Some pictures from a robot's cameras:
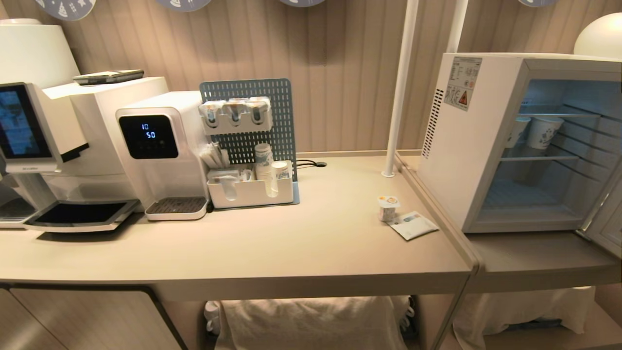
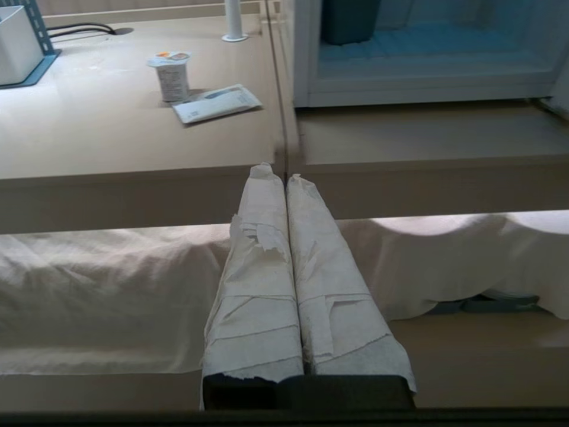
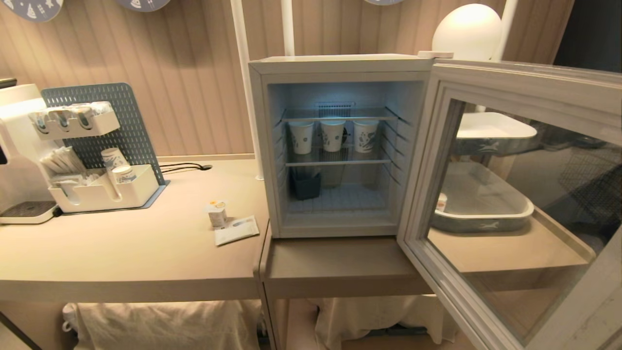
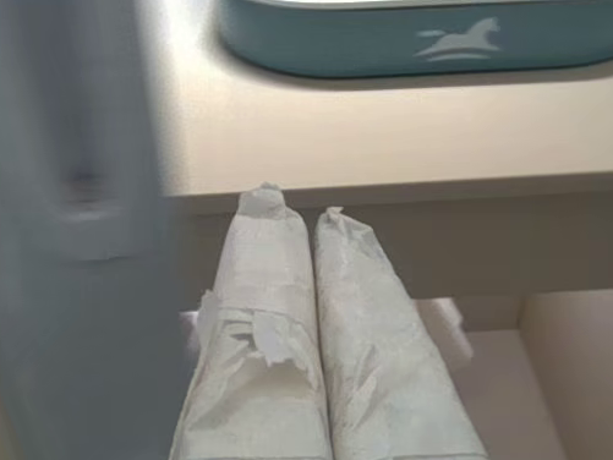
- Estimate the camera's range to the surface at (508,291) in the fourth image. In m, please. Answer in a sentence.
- It's roughly 0.550 m from the lens.
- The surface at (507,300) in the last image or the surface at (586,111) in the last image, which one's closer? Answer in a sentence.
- The surface at (586,111) in the last image is in front.
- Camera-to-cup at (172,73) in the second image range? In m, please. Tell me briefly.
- 0.576 m or so.
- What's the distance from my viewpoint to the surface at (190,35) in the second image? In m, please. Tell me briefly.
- Somewhere near 0.866 m.
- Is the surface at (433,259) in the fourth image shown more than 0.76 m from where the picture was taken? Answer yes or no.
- No
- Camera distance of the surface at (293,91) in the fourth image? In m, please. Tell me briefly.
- Depth: 0.570 m.
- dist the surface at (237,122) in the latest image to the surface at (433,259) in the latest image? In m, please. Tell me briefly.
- ~0.157 m
